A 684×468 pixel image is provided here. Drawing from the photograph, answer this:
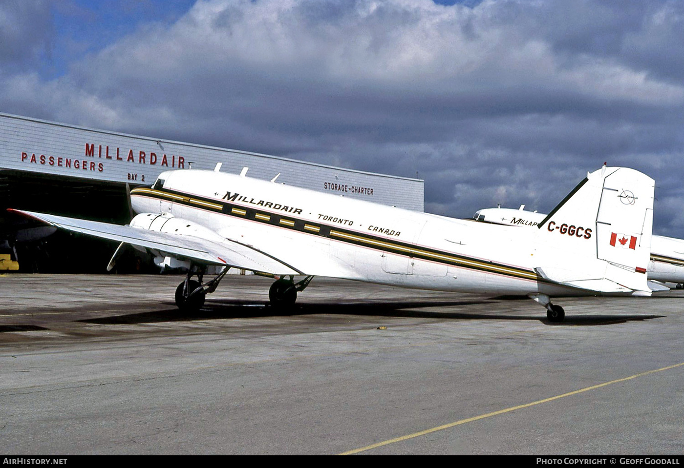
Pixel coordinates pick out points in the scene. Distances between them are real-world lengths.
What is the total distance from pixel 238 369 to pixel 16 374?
136 inches

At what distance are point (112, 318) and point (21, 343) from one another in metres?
5.75

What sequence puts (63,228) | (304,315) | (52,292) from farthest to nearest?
(52,292) > (304,315) > (63,228)

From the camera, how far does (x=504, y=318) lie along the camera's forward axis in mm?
22328

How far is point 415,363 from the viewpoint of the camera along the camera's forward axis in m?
12.2

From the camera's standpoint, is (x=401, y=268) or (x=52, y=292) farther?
(x=52, y=292)

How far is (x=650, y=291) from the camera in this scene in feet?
62.3

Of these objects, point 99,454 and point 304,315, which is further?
point 304,315

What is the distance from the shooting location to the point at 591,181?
20.0 metres

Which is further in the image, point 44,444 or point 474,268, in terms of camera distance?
point 474,268

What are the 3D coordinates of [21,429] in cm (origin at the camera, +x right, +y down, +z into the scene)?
(-343, 209, 712)

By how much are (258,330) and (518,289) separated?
7.79 m

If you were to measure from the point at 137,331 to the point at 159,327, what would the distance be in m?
1.08

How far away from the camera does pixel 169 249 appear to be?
19.5 metres

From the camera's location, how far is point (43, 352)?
1268cm

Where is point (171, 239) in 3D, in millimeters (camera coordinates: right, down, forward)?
(-5351, 184, 20969)

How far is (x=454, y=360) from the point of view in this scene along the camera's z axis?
41.3ft

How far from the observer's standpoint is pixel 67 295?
28.2m

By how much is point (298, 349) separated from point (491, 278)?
26.6 ft

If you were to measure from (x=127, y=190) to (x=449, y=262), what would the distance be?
15763 mm

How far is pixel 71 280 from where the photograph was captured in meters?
39.7

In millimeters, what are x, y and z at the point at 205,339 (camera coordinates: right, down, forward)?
(-3136, 2423, 15320)

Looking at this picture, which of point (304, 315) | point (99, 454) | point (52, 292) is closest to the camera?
point (99, 454)
